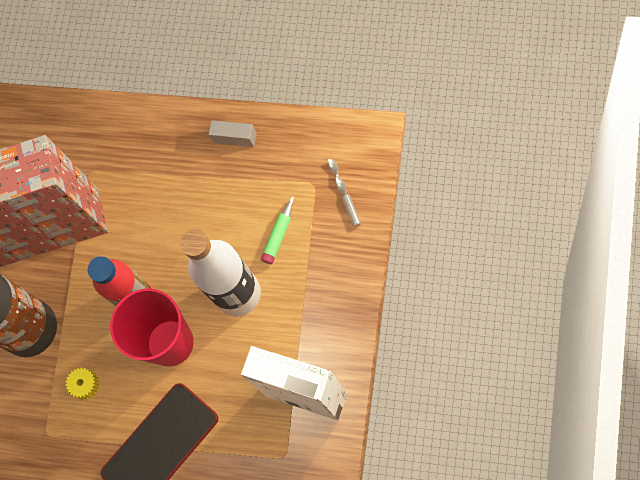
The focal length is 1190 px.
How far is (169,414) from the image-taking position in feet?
4.773

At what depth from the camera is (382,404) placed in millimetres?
2270

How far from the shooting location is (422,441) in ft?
7.350

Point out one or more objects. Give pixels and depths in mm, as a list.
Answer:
- block [232,133]: 1526 mm

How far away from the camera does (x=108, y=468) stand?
4.746 feet

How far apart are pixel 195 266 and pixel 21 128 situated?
42.4 cm

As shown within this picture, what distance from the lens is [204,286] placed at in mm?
1352

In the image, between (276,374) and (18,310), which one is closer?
(276,374)

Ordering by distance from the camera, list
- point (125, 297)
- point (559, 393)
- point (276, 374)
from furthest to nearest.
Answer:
point (559, 393) → point (125, 297) → point (276, 374)

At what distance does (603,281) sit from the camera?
1.207m

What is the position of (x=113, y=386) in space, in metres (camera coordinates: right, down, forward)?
(-0.258, 0.183, 1.483)

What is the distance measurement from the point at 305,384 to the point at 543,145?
4.029ft

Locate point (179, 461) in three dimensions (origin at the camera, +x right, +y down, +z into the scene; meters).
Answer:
(-0.170, 0.268, 1.437)

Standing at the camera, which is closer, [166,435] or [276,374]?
[276,374]

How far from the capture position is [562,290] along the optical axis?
2278mm

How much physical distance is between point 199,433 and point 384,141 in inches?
17.19

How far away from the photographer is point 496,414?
88.01 inches

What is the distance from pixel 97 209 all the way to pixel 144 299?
17.0 cm
